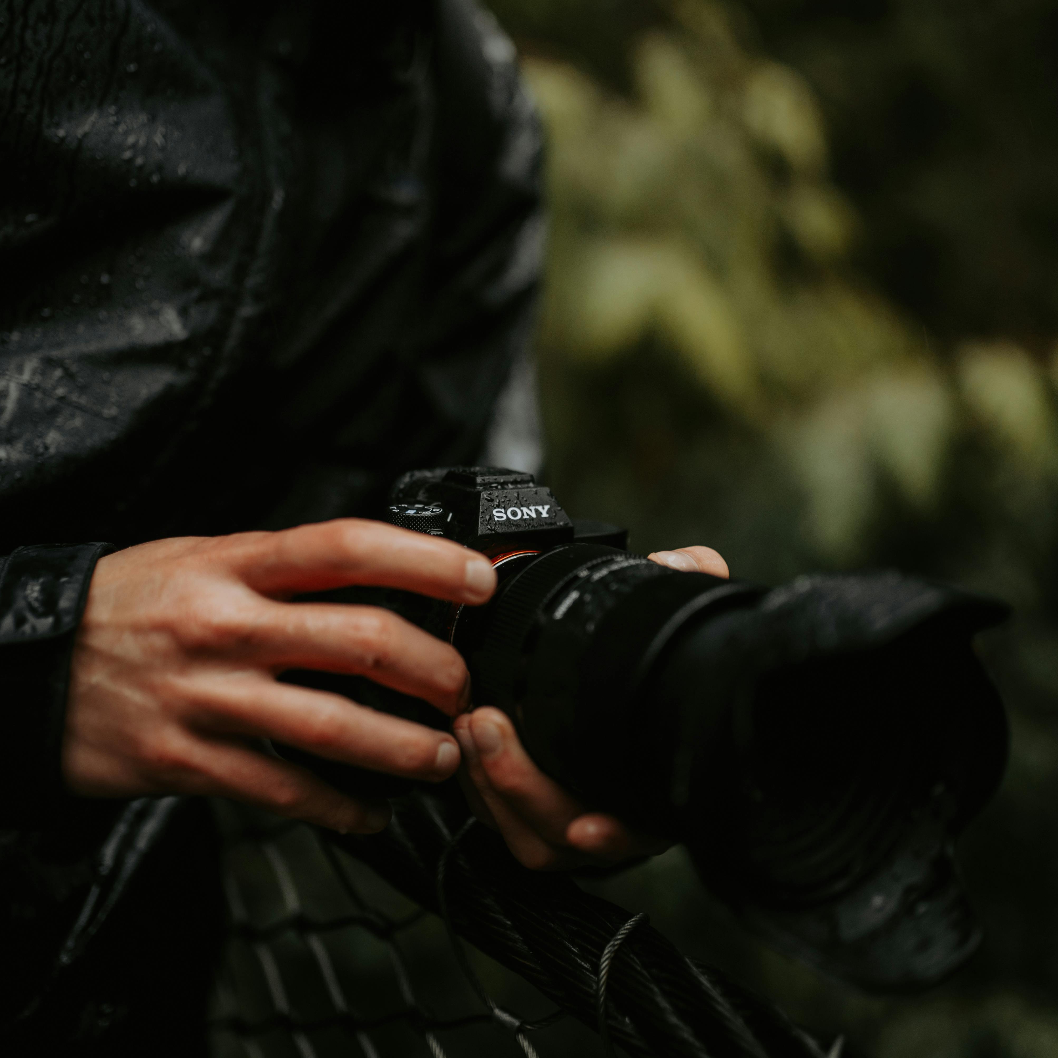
which of the jacket cuff at [31, 678] and the point at [9, 432] does the camera see from farther away the point at [9, 432]
distance from the point at [837, 721] to the jacket cuff at [31, 678], in cm? 25.6 centimeters
What's the range from the camera to the point at [837, 721], in cm? 33.3 centimeters
For the log: distance between the point at [37, 612] and the point at [198, 658], in cm? 5.5 centimeters
What distance is the point at [37, 612] from the camera at, in cm? 33.1 centimeters
Give me the range from the camera to the point at [198, 658]. (Unit: cm) 32.4 centimeters
